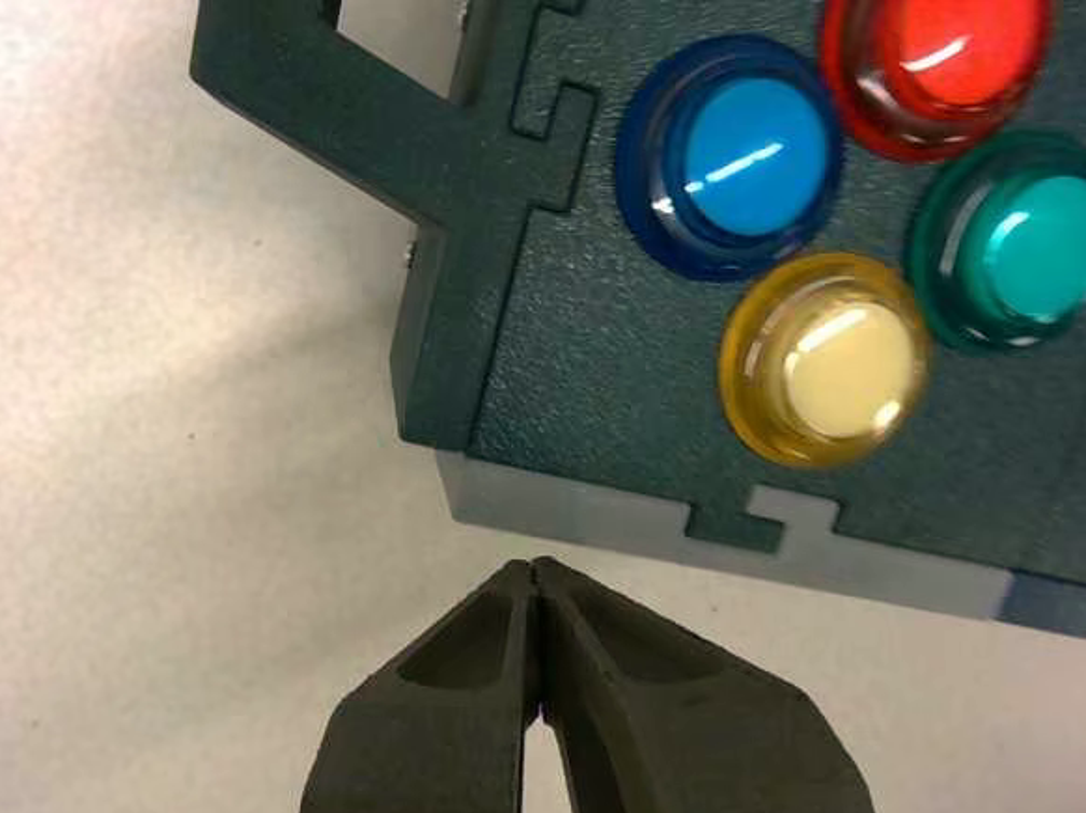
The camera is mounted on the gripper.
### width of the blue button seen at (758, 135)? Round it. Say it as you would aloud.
Two centimetres

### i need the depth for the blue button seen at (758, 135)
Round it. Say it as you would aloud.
Twelve centimetres

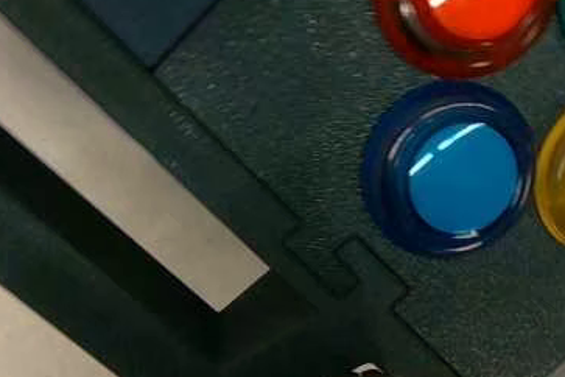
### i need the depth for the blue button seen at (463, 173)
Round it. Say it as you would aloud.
Eleven centimetres

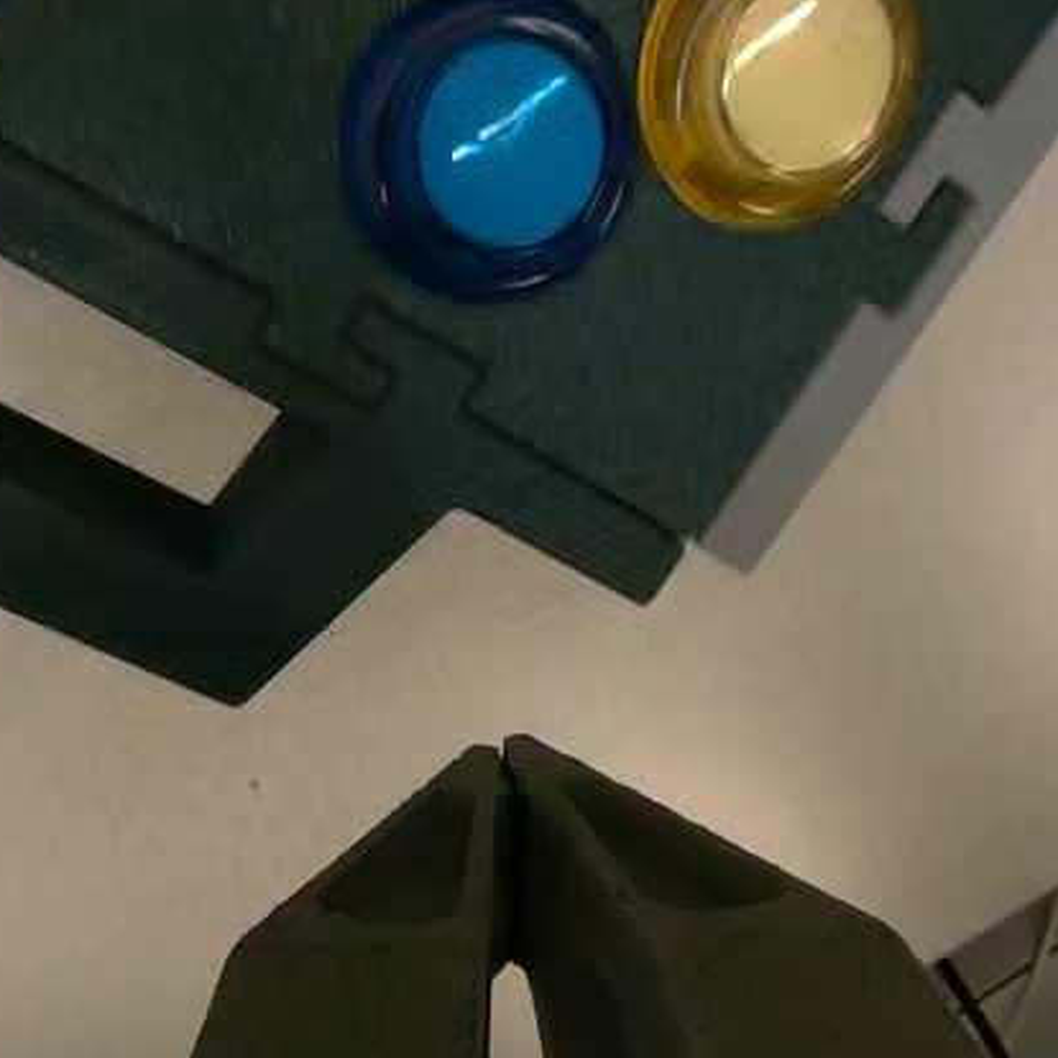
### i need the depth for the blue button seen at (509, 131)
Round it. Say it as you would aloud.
Eleven centimetres

